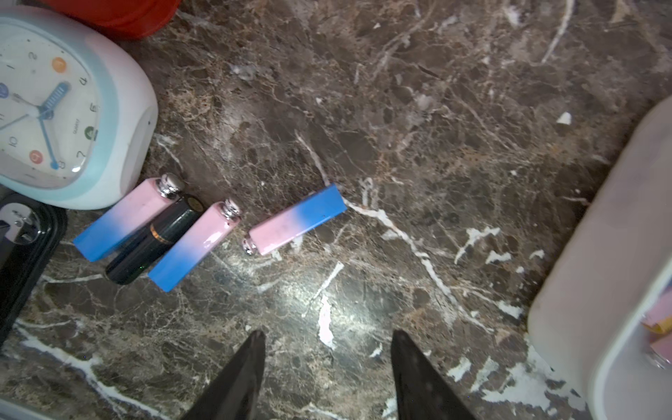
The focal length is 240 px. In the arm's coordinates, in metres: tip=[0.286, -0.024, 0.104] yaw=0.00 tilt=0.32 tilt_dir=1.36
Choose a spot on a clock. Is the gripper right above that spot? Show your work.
Clock: pixel (55, 109)
Spot straight below the gripper: (321, 256)
Offset right in the picture: about -0.152 m
Offset up in the picture: about 0.098 m
Picture right, in the arm's axes = (cos(yaw), sin(yaw)) = (cos(0.00), sin(0.00)) = (1.000, 0.000)
Picture up, in the arm's axes = (-sin(yaw), cos(yaw)) = (0.000, 1.000)
Move = offset right * picture right + offset up * picture up = -0.152 * (1.000, 0.000) + 0.098 * (0.000, 1.000) = (-0.152, 0.098) m
Goal = tip + move = (0.286, -0.024) + (-0.152, 0.098) = (0.134, 0.074) m
Length of the move = sqrt((-0.152)^2 + 0.098^2) = 0.181 m
Lined up (within 0.02 m)? 0.181 >= 0.02, so no
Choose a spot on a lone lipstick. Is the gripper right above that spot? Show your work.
Lone lipstick: pixel (298, 217)
Spot straight below the gripper: (321, 256)
Offset right in the picture: about -0.016 m
Offset up in the picture: about 0.033 m
Picture right, in the arm's axes = (cos(yaw), sin(yaw)) = (cos(0.00), sin(0.00)) = (1.000, 0.000)
Picture up, in the arm's axes = (-sin(yaw), cos(yaw)) = (0.000, 1.000)
Move = offset right * picture right + offset up * picture up = -0.016 * (1.000, 0.000) + 0.033 * (0.000, 1.000) = (-0.016, 0.033) m
Goal = tip + move = (0.286, -0.024) + (-0.016, 0.033) = (0.270, 0.009) m
Length of the move = sqrt((-0.016)^2 + 0.033^2) = 0.037 m
Lined up (within 0.02 m)? 0.037 >= 0.02, so no
